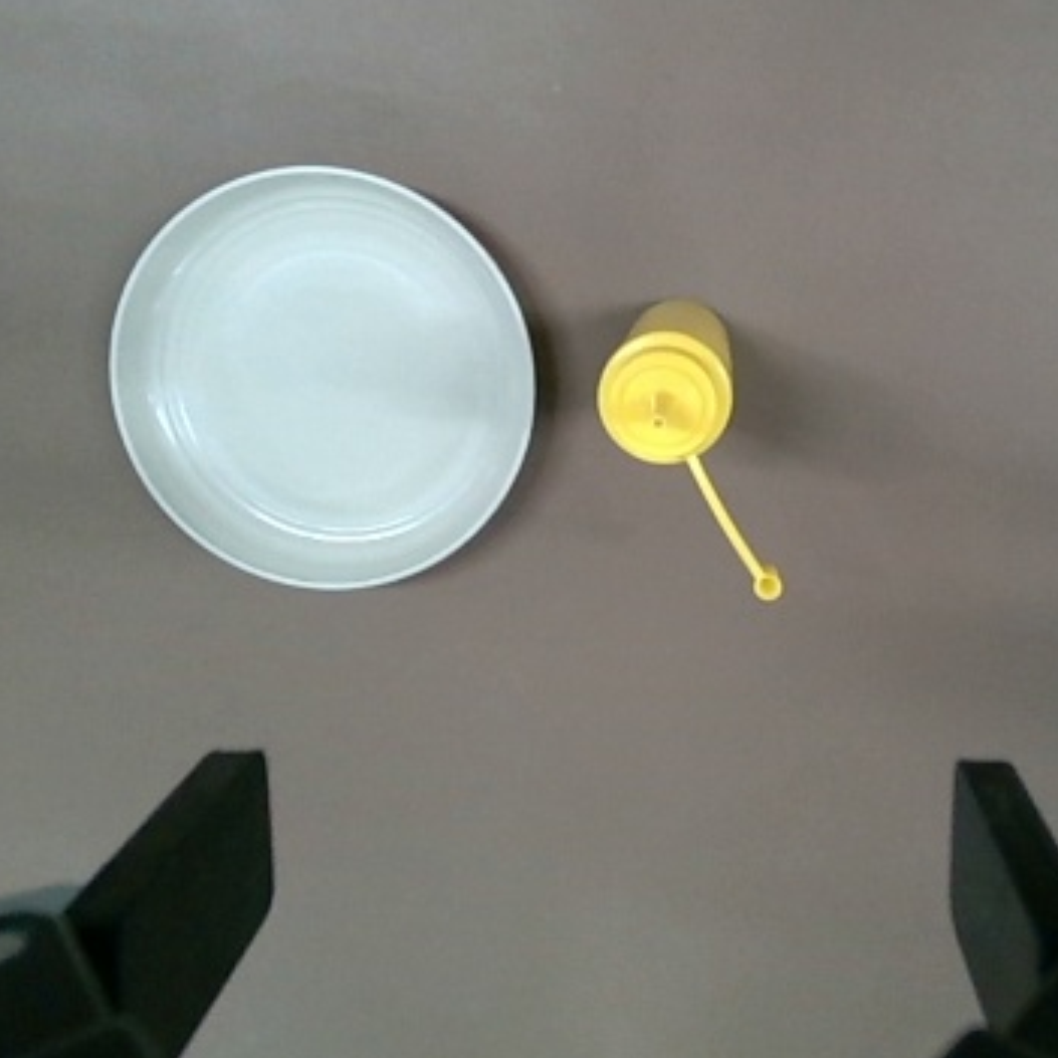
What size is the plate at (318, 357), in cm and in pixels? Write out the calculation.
Physical size ≈ 19.6 cm
Edge pixels: (110, 376), (532, 376)
Apparent size = 532 − 110 = 422 px
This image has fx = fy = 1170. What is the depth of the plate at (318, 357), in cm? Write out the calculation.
Depth = focal length × physical size ÷ apparent size = 1170 × 19.6 ÷ 422 = 54.3 cm
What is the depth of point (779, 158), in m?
0.537
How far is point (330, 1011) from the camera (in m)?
0.613
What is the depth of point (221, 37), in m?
0.537
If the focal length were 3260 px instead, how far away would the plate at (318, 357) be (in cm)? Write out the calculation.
Depth = focal length × physical size ÷ apparent size = 3260 × 19.6 ÷ 422 = 151.4 cm
